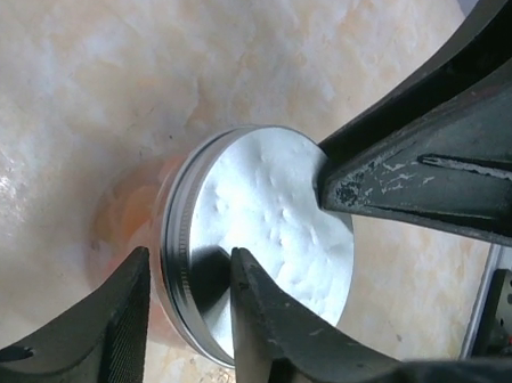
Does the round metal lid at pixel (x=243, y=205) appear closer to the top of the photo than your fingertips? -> yes
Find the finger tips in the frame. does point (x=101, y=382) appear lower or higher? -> lower
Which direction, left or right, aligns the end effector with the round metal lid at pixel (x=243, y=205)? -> right
